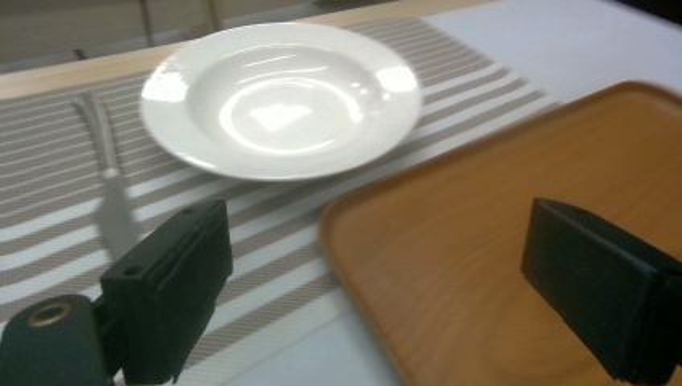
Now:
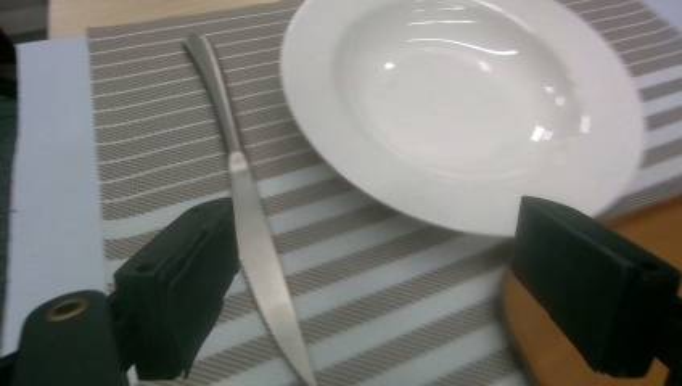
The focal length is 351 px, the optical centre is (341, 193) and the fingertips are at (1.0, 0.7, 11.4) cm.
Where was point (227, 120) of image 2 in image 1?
[105, 148]
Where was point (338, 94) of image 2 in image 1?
[193, 118]
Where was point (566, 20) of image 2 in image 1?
[351, 37]
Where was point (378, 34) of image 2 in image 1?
[224, 77]
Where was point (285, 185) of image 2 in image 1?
[152, 186]
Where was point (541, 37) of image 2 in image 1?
[338, 52]
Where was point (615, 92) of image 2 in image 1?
[400, 75]
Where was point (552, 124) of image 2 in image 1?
[361, 108]
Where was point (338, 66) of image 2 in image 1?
[190, 99]
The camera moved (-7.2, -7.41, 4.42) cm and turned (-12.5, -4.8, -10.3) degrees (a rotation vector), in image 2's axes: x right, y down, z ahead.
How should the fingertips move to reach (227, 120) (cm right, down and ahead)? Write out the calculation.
Match in image 1: (105, 148)
Lens distortion: small
Without the rotation = (105, 148) rotated by (12.5, 4.8, 10.3) degrees = (150, 31)
Shift in y = 31 - 120 = -89 px
Pixels from centre = 31 - 193 = -162 px
Depth = (focal length * move down - pixels from centre * move ahead) / shift = (351 * (-7.41) - (-162) * 4.42) / (-89) = (-2600.91 - (-716.04)) / (-89) = -1884.87 / (-89) = 21.2 cm
Right of the camera = (x - centre x) * depth / focal length = (227 - 341) * 21.2 / 351 = -6.9 cm
Down from the camera = (y - centre y) * depth / focal length = (120 - 193) * 21.2 / 351 = -4.4 cm
Offset = (right, down, depth) - fingertips = (-6.9, -4.4, 21.2) - (1.0, 0.7, 11.4) = (-7.9, -5.1, 9.8) cm
Between the fingers? no
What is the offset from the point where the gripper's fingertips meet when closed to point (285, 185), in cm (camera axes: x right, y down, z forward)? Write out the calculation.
Match in image 1: (152, 186)
Lens distortion: small
Without the rotation = (152, 186) rotated by (12.5, 4.8, 10.3) degrees = (193, 79)
Shift in y = 79 - 185 = -106 px
Pixels from centre = 79 - 193 = -114 px
Depth = (focal length * move down - pixels from centre * move ahead) / shift = (351 * (-7.41) - (-114) * 4.42) / (-106) = (-2600.91 - (-503.88)) / (-106) = -2097.03 / (-106) = 19.8 cm
Right of the camera = (x - centre x) * depth / focal length = (285 - 341) * 19.8 / 351 = -3.2 cm
Down from the camera = (y - centre y) * depth / focal length = (185 - 193) * 19.8 / 351 = -0.5 cm
Offset = (right, down, depth) - fingertips = (-3.2, -0.5, 19.8) - (1.0, 0.7, 11.4) = (-4.2, -1.2, 8.4) cm
Between the fingers? no
